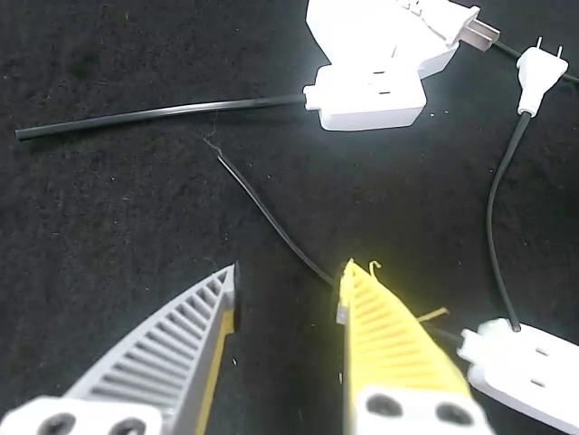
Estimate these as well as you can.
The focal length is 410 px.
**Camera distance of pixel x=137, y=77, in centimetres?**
I'd say 20.5cm.

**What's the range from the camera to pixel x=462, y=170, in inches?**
It's 8.1in away.

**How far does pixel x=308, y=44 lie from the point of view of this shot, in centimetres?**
Its depth is about 22.6cm.

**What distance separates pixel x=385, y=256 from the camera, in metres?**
Roughly 0.185m.

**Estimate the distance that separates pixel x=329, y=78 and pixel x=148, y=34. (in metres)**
It's about 0.098m.

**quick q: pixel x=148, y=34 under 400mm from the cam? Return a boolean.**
true

